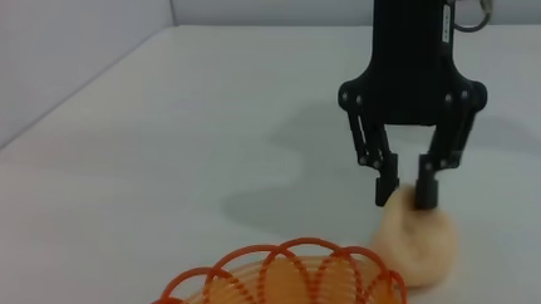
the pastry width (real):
2.0in
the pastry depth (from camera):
17.1in
